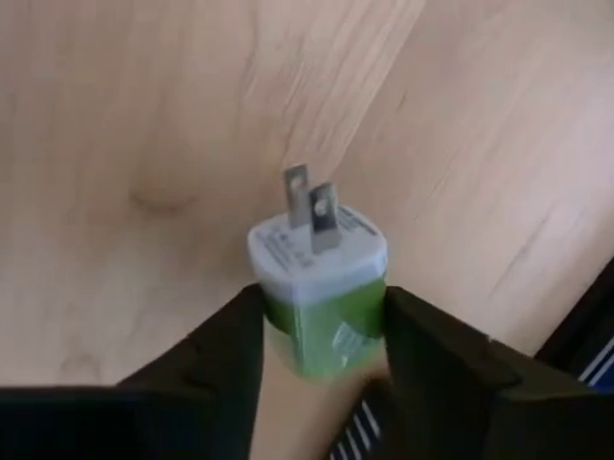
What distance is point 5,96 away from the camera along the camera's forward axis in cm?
7.2

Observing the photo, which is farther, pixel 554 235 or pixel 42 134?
pixel 554 235

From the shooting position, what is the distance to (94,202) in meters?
0.087

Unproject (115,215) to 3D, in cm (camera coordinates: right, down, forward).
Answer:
(-4.3, -0.3, 9.0)

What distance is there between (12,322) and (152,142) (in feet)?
0.174

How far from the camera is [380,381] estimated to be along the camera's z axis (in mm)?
155

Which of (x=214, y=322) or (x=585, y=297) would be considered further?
(x=585, y=297)

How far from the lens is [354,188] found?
11.5 centimetres

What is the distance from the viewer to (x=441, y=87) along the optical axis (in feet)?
0.371

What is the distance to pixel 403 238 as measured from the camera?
13.2cm

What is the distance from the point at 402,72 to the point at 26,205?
0.301ft

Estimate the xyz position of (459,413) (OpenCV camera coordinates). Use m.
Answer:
(0.025, 0.030, 0.069)

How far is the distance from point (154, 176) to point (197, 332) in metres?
0.037

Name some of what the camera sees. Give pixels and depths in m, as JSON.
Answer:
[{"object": "plug adapter", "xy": [317, 294], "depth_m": 0.088}]

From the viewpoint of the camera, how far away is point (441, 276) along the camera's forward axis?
0.487 ft

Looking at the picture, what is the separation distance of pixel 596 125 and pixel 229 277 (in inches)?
5.28

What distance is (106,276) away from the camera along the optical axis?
95 millimetres

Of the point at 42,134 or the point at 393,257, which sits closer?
the point at 42,134
